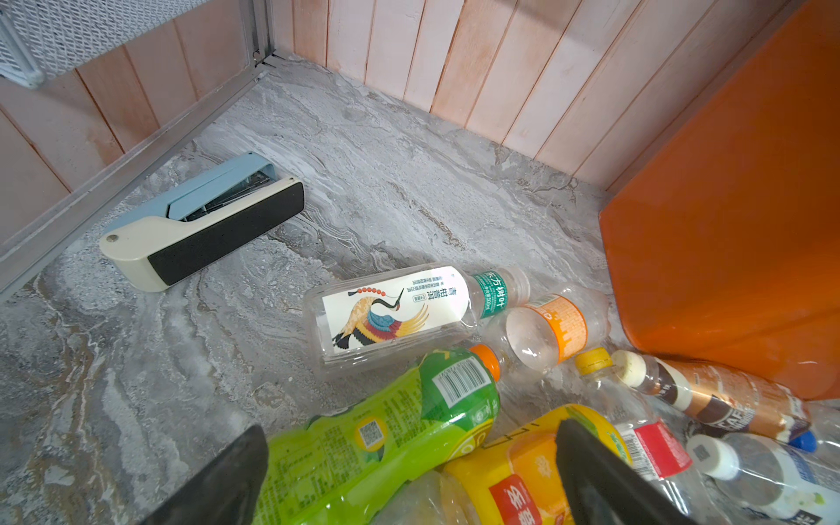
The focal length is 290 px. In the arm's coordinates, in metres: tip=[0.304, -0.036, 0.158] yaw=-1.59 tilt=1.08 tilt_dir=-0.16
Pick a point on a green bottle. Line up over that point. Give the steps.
Green bottle: at (339, 463)
Spot straight below the gripper: (369, 461)
Offset right in the image ≈ -0.016 m
Offset up in the image ≈ -0.001 m
Image right, in the arm's axes = (cos(yaw), sin(yaw)) = (cos(-1.59), sin(-1.59)) = (-0.019, -1.000)
Image up, in the arm's axes = (-sin(yaw), cos(yaw)) = (1.000, -0.019)
Move = offset right × image right + offset up × image up = -0.016 × (-0.019, -1.000) + (-0.001) × (1.000, -0.019) = (-0.001, 0.016) m
New position = tip + move = (0.304, -0.036) + (-0.001, 0.016) = (0.303, -0.020) m
Distance to move = √((-0.001)² + 0.016²) = 0.016 m
Already lined up (within 0.02 m)? 0.016 < 0.02, so yes
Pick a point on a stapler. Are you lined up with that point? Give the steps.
Stapler: at (179, 232)
Spot straight below the gripper: (369, 461)
Offset right in the image ≈ -0.151 m
Offset up in the image ≈ 0.139 m
Image right, in the arm's axes = (cos(yaw), sin(yaw)) = (cos(-1.59), sin(-1.59)) = (-0.019, -1.000)
Image up, in the arm's axes = (-sin(yaw), cos(yaw)) = (1.000, -0.019)
Move = offset right × image right + offset up × image up = -0.151 × (-0.019, -1.000) + 0.139 × (1.000, -0.019) = (0.142, 0.148) m
New position = tip + move = (0.304, -0.036) + (0.142, 0.148) = (0.446, 0.112) m
Distance to move = √(0.142² + 0.148²) = 0.205 m
Lined up (within 0.02 m)? 0.205 ≥ 0.02, so no
